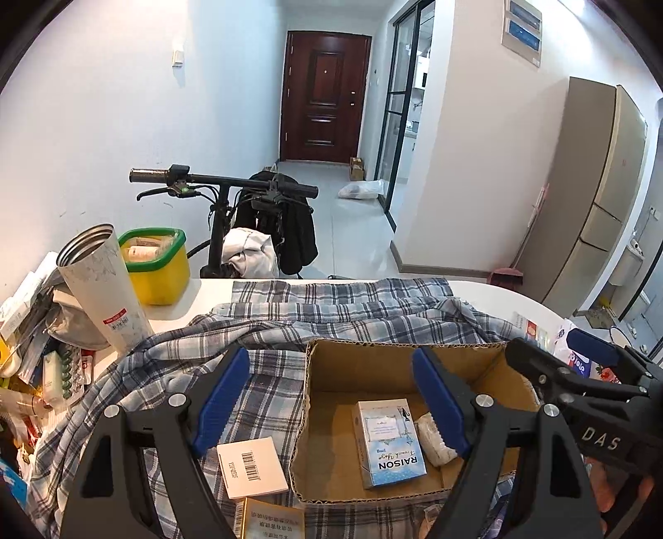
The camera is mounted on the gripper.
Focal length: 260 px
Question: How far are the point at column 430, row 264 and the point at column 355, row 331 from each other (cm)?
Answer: roughly 148.9 centimetres

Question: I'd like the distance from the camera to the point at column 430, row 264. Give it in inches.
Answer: It's roughly 65.5 inches from the lens.

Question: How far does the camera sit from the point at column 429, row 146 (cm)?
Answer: I'd say 119.8 centimetres.

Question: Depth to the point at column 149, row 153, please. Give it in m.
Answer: Estimated at 0.703 metres.

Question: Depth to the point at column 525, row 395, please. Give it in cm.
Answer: Somewhere near 17.3 centimetres.

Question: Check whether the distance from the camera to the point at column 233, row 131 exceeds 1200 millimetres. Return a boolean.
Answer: true

